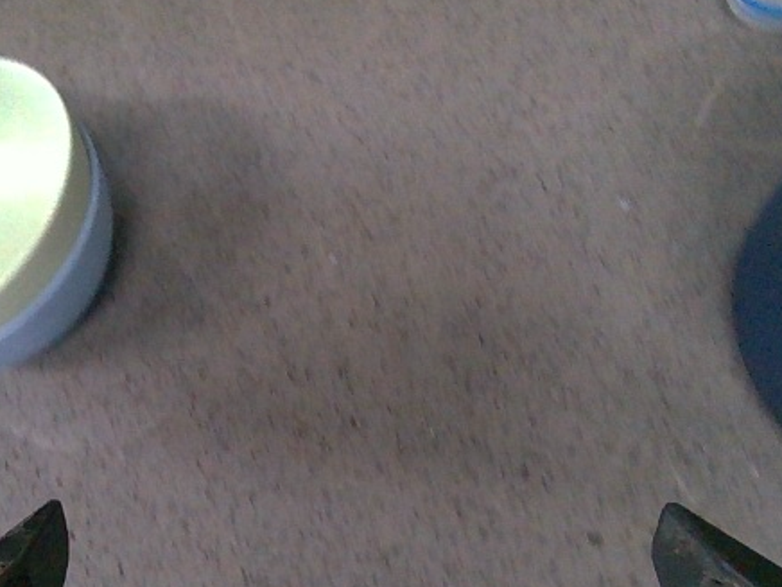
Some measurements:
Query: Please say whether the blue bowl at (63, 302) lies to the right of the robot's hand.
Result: No
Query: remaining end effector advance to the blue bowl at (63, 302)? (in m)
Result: 0.180
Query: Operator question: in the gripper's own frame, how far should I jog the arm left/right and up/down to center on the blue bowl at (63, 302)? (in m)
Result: left 0.097 and down 0.052
